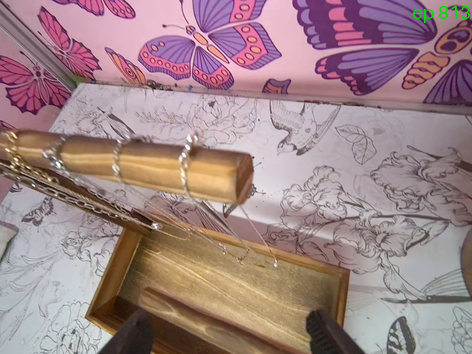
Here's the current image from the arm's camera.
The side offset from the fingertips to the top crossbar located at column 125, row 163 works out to 4.1cm left.
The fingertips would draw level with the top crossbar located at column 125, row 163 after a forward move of 2.2cm.
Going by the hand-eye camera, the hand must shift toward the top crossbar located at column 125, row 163 up.
